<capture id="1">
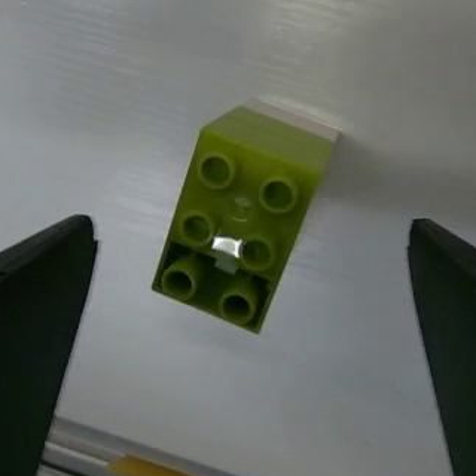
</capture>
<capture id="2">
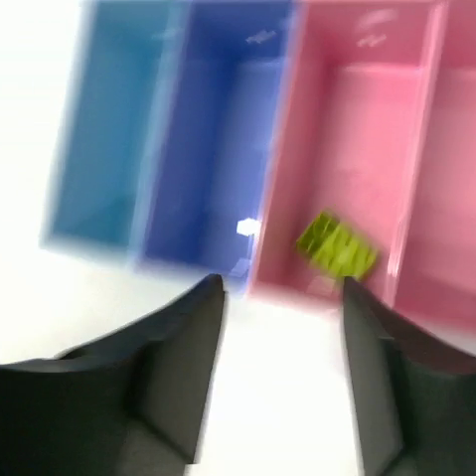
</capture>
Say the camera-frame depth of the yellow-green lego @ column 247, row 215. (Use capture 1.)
Approximately 145 millimetres

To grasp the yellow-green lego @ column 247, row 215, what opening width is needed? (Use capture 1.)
Approximately 31 millimetres

